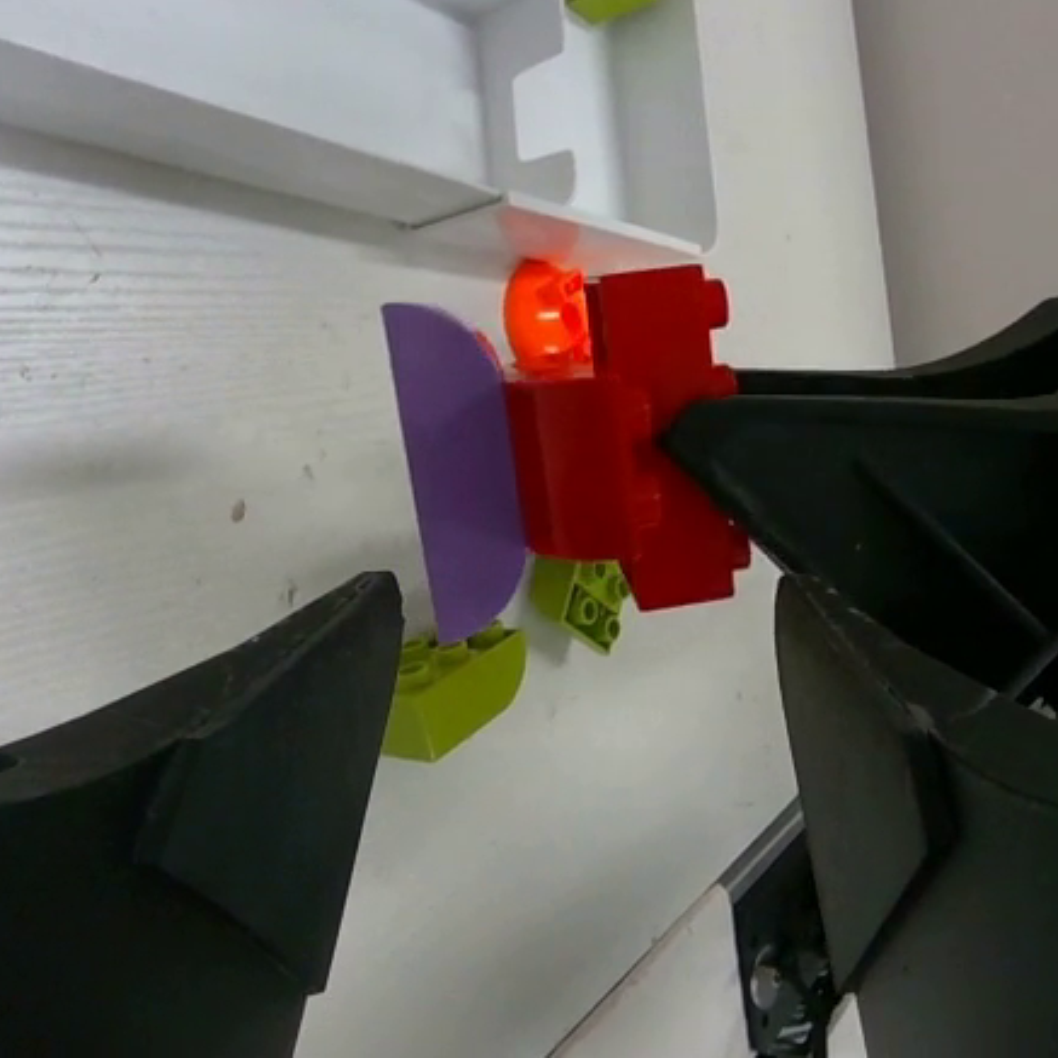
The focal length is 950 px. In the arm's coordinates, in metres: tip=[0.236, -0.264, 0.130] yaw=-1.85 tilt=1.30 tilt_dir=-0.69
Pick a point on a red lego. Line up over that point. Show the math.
Red lego: at (601, 495)
Where the gripper would land: (154, 622)
Gap right in the picture ≈ 0.007 m
Gap up in the picture ≈ 0.018 m
Picture right, in the arm's axes = (cos(yaw), sin(yaw)) = (cos(-1.85), sin(-1.85)) = (-0.276, -0.961)
Picture up, in the arm's axes = (-sin(yaw), cos(yaw)) = (0.961, -0.276)
Move = gap right · picture right + gap up · picture up = 0.007 · (-0.276, -0.961) + 0.018 · (0.961, -0.276) = (0.015, -0.012) m
New position = tip + move = (0.236, -0.264) + (0.015, -0.012) = (0.251, -0.276) m
Length of the move = √(0.015² + (-0.012)²) = 0.019 m
Lined up already (within 0.02 m)? 0.019 < 0.02, so yes
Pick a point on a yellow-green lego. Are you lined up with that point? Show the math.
Yellow-green lego: at (456, 688)
Where the gripper would land: (154, 622)
Gap right in the picture ≈ 0.071 m
Gap up in the picture ≈ -0.015 m
Picture right, in the arm's axes = (cos(yaw), sin(yaw)) = (cos(-1.85), sin(-1.85)) = (-0.276, -0.961)
Picture up, in the arm's axes = (-sin(yaw), cos(yaw)) = (0.961, -0.276)
Move = gap right · picture right + gap up · picture up = 0.071 · (-0.276, -0.961) + (-0.015) · (0.961, -0.276) = (-0.034, -0.064) m
New position = tip + move = (0.236, -0.264) + (-0.034, -0.064) = (0.202, -0.328) m
Length of the move = √((-0.034)² + (-0.064)²) = 0.072 m
Lined up (within 0.02 m)? 0.072 ≥ 0.02, so no
